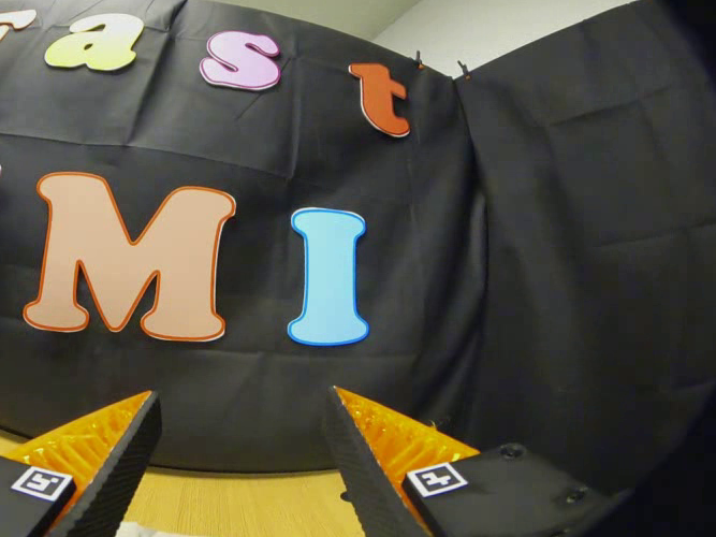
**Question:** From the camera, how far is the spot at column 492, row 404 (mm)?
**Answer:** 797 mm

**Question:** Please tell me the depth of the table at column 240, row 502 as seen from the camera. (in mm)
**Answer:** 455 mm

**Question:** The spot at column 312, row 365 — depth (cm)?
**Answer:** 61.8 cm

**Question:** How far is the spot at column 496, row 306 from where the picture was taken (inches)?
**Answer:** 34.2 in

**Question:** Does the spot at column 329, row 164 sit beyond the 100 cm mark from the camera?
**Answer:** no

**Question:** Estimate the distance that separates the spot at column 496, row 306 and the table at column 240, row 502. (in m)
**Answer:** 0.765 m

